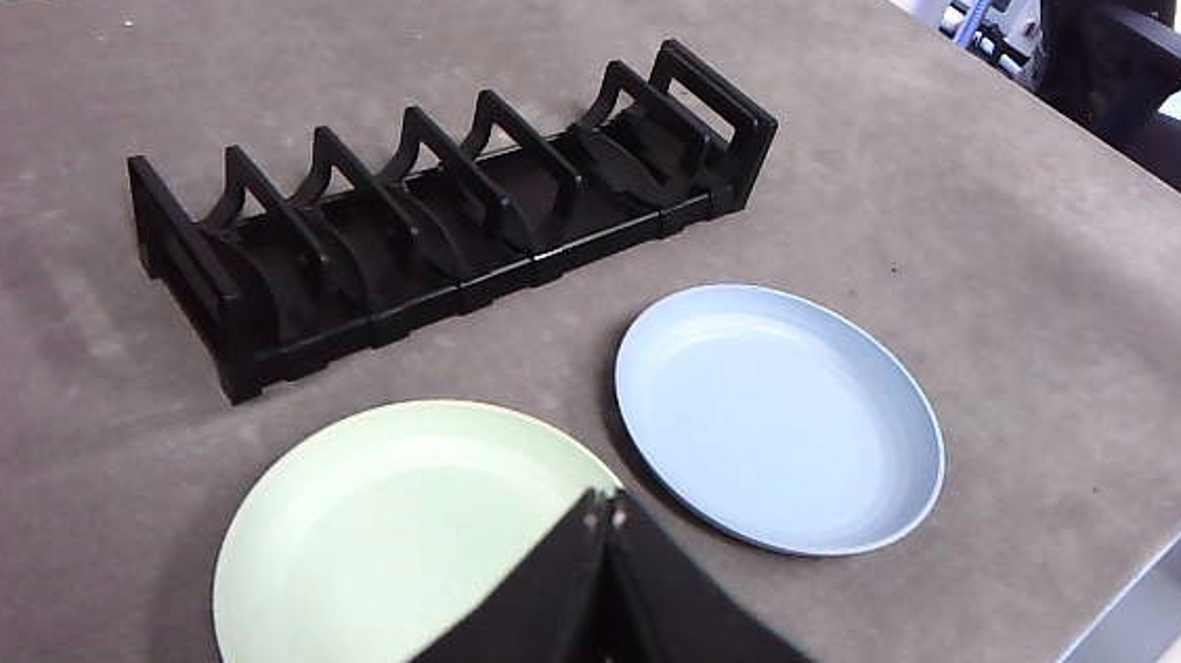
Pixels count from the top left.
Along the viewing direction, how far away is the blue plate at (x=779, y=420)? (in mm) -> 578 mm
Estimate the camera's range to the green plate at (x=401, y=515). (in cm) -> 47.7 cm
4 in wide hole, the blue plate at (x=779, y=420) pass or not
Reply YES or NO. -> NO
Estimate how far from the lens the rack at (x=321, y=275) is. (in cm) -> 49.6 cm
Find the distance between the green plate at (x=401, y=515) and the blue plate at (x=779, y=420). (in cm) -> 23.4 cm
